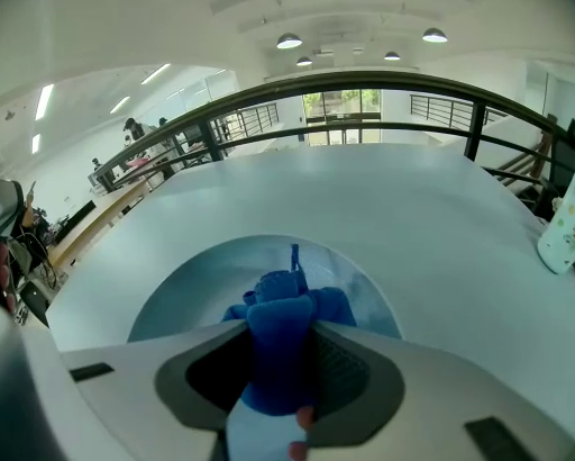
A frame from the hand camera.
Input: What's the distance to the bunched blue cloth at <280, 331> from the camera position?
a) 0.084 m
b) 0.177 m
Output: a
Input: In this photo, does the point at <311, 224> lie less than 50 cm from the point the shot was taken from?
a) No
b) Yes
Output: b
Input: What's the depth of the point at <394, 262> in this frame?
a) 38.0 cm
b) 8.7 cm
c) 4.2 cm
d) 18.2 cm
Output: d
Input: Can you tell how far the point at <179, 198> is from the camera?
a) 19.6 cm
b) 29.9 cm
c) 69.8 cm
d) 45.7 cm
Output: d
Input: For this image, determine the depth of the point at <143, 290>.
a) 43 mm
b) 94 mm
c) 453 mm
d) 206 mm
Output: d
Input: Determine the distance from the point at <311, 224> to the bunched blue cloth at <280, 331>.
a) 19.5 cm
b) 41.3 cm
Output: a
